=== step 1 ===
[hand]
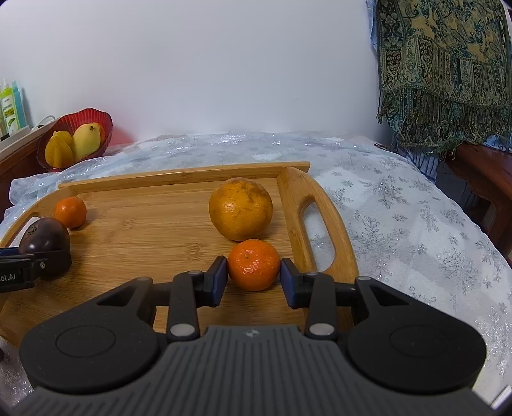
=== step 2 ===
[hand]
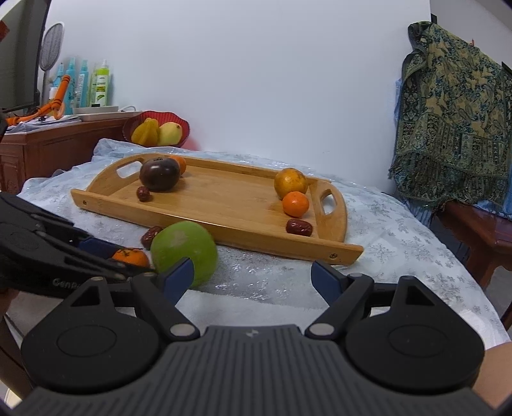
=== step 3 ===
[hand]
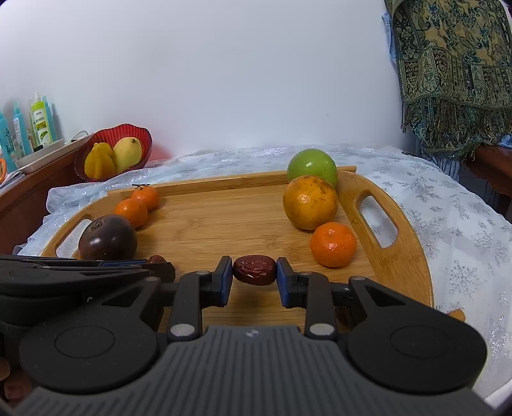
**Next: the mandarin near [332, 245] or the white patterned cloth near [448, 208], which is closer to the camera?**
That would be the mandarin.

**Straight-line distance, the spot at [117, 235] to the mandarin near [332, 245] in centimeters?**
I'd say 18.1cm.

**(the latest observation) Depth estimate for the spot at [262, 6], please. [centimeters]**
The depth is 45.8cm.

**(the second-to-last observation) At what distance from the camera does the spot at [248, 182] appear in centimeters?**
Roughly 42.5cm.

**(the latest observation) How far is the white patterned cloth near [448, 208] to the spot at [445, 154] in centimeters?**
They're about 35.4cm apart.

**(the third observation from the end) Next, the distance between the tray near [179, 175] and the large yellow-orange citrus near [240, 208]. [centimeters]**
roughly 14.0cm

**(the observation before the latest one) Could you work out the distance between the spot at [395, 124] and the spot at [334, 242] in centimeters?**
My estimate is 68.4cm.

